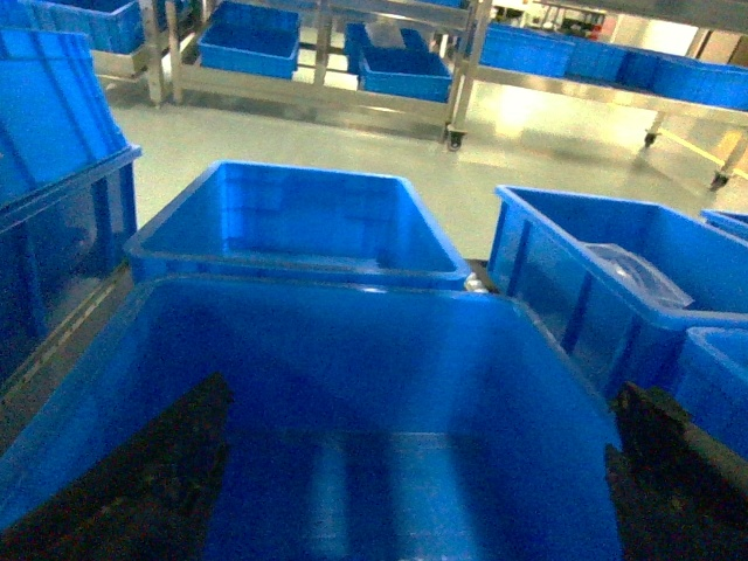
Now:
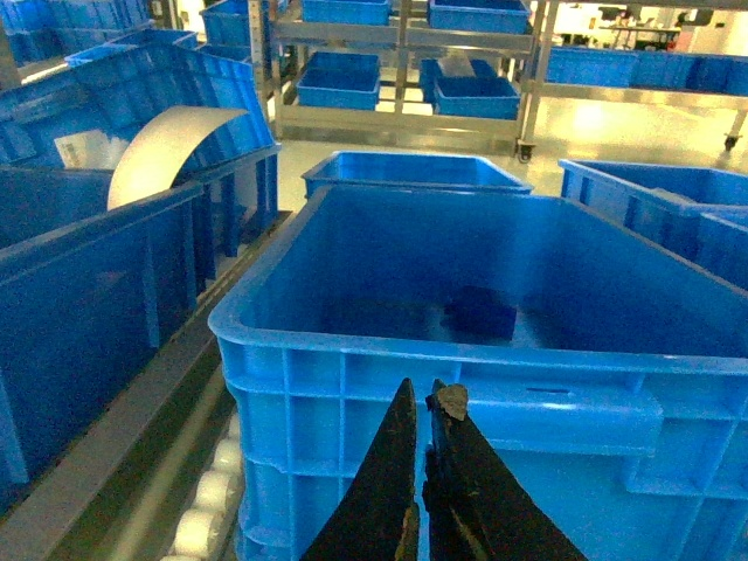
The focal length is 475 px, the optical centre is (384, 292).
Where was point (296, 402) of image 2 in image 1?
out of view
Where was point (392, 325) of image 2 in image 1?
[258, 486]
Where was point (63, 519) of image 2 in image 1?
out of view
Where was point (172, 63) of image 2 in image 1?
out of view
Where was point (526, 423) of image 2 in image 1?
out of view
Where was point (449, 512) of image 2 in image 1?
on the gripper
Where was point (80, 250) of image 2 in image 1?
out of view
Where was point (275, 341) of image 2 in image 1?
out of view
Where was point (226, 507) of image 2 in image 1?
out of view
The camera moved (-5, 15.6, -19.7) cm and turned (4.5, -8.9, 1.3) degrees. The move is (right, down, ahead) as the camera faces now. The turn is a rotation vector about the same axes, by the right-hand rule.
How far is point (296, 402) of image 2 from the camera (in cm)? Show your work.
Same point in image 1: out of view, so can't triangulate
Depth by eye ≈ 22.5 cm
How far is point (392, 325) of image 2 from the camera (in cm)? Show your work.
Same point in image 1: (258, 486)
Lens distortion: small
With the camera's turn undone = (258, 486) rotated by (-4.5, 8.9, -1.3) degrees = (336, 527)
Parallax in y = 527 − 325 = 202 px
Pixels from centre = 527 − 292 = 235 px
Depth = (focal length × move down − pixels from centre × move ahead) ÷ parallax = (475 × 15.6 − 235 × (-19.7)) ÷ 202 = (7410 − (-4629.5)) ÷ 202 = 12039.5 ÷ 202 = 59.6 cm
